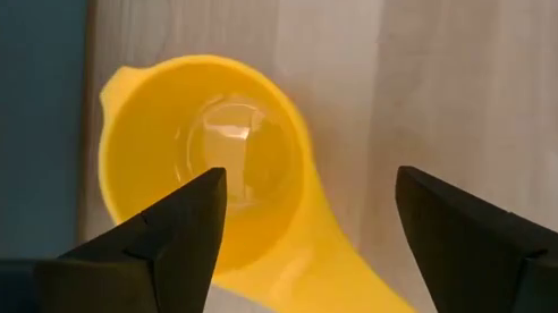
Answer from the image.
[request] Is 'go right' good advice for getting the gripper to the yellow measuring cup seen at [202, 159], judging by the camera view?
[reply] No
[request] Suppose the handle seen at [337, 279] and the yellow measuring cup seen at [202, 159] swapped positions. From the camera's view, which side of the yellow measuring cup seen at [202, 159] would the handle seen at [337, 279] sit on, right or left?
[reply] Left
